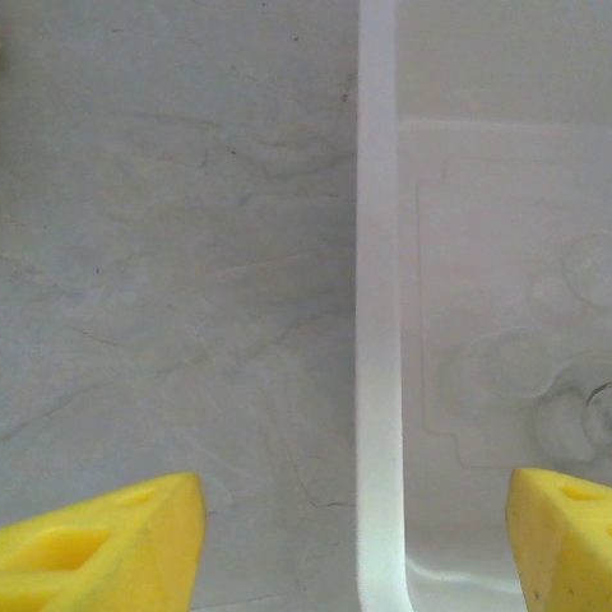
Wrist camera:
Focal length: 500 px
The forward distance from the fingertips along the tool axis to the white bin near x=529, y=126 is 0.321 m.
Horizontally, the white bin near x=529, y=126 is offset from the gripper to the right.
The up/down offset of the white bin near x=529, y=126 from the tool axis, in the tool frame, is 0.031 m up.
